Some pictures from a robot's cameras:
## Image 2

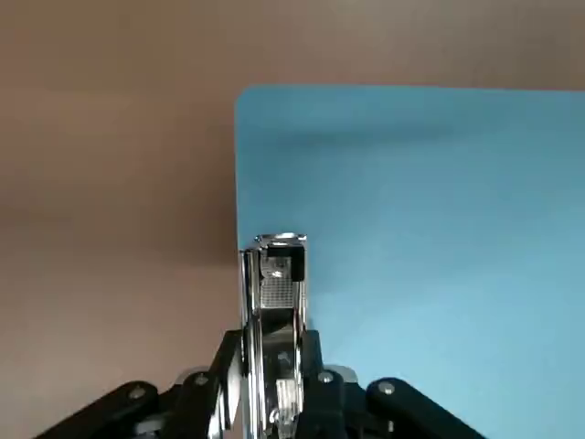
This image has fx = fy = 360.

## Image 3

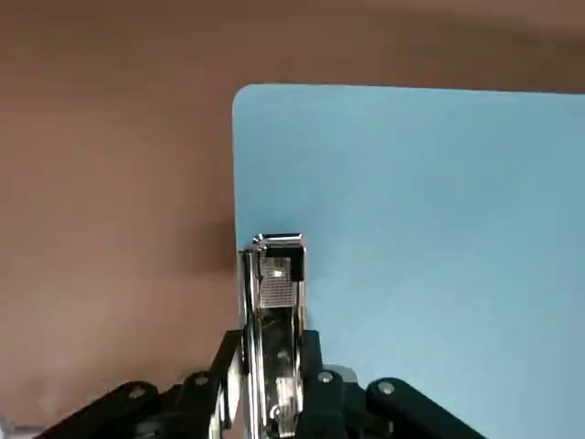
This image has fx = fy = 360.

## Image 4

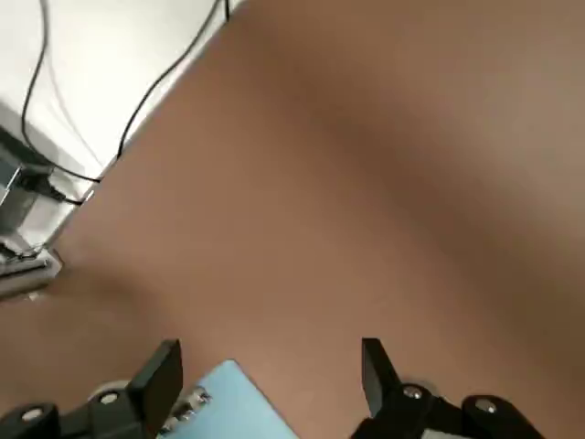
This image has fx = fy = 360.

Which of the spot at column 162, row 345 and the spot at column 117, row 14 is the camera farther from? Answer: the spot at column 117, row 14
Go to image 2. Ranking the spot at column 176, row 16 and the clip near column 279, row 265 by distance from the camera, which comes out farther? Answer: the spot at column 176, row 16
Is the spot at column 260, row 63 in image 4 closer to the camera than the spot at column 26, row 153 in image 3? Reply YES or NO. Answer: NO
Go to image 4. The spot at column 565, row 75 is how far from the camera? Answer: approx. 41.9 cm
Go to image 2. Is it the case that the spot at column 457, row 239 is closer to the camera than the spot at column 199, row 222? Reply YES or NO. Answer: YES
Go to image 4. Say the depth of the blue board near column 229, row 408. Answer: approx. 48.7 cm
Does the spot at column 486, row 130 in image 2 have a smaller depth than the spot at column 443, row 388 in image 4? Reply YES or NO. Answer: YES
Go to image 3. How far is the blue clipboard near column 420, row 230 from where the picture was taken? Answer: approx. 14.8 cm
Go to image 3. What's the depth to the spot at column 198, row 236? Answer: approx. 28.4 cm
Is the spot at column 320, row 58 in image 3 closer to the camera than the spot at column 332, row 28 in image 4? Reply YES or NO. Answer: YES
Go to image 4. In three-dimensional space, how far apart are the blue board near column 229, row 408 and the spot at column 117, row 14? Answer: approx. 57.9 cm
